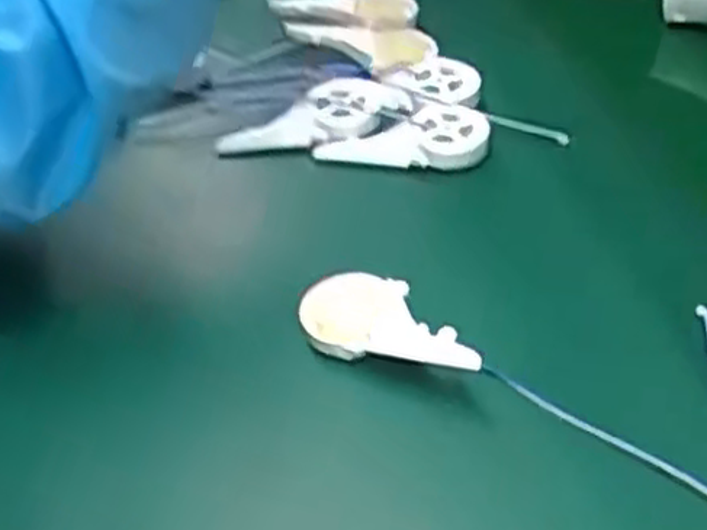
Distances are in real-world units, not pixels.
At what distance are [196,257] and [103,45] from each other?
0.557 ft

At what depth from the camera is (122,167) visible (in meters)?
0.583

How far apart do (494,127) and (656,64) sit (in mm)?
188

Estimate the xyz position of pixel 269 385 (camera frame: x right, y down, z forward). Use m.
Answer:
(-0.047, 0.068, 0.559)

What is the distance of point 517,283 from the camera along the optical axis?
1.723ft

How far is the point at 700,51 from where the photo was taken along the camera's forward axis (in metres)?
0.661

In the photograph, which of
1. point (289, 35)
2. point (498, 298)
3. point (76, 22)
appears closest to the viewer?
point (76, 22)

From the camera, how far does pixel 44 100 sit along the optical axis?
435 millimetres

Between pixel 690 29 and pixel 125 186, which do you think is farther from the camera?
pixel 690 29

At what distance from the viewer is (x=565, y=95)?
777 millimetres

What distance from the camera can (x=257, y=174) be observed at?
578 mm

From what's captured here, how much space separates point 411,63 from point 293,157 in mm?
102

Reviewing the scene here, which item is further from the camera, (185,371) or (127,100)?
(185,371)

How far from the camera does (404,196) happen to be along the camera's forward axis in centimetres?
56.1

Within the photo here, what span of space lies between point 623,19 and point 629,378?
32.3cm

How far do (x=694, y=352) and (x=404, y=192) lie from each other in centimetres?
18.4

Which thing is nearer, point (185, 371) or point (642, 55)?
point (185, 371)

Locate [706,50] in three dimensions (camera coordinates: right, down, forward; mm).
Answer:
(231, -140, 656)

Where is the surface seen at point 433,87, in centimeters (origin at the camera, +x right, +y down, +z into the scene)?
(4.7, -10.3, 59.1)

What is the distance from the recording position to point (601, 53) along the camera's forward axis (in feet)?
2.435

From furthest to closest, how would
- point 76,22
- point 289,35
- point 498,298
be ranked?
point 289,35
point 498,298
point 76,22

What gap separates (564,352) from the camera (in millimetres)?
508

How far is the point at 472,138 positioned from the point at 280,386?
0.173 m
